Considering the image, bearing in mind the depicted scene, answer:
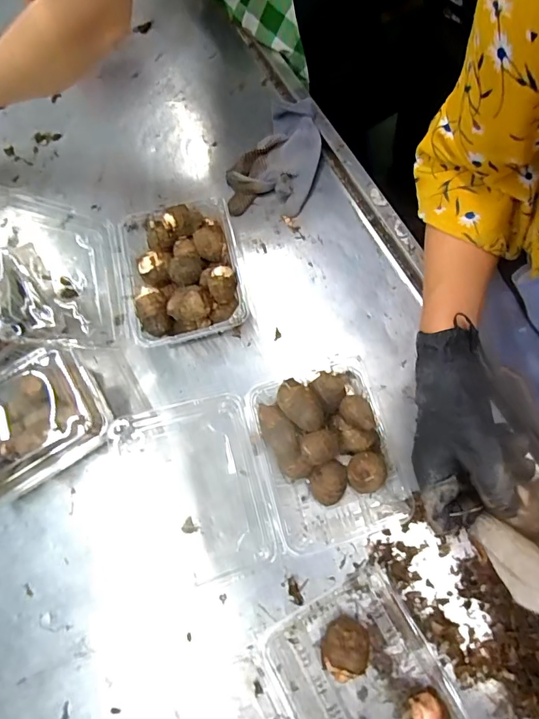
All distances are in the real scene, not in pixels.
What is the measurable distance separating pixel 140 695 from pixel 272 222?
537 millimetres

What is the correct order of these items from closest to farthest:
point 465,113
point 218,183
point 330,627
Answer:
point 465,113 → point 330,627 → point 218,183

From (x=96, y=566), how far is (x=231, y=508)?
153mm

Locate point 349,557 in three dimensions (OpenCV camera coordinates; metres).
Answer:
(0.086, 0.204, 0.472)

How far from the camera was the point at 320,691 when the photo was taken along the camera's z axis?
0.441 m

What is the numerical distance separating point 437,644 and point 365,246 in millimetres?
439

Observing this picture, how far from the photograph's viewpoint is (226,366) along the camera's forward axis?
0.552 m

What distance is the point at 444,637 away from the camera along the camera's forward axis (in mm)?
437

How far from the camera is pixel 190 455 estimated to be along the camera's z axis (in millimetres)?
523

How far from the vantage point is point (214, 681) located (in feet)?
1.510

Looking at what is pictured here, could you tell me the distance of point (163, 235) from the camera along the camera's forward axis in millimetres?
560

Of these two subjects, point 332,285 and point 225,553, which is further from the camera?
point 332,285

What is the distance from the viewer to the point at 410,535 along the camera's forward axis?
0.467m

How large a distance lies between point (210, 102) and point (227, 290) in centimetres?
34.9

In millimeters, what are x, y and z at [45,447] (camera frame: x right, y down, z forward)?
(-220, 85, 484)

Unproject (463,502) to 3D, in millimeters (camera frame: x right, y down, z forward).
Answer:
(139, 101, 312)

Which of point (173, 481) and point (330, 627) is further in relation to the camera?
point (173, 481)

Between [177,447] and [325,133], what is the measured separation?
1.422ft

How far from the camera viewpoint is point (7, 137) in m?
0.727

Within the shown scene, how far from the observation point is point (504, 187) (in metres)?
0.331

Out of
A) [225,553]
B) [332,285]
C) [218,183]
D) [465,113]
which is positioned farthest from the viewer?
[218,183]

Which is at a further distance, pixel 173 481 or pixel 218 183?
pixel 218 183

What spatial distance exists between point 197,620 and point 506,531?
1.092 feet
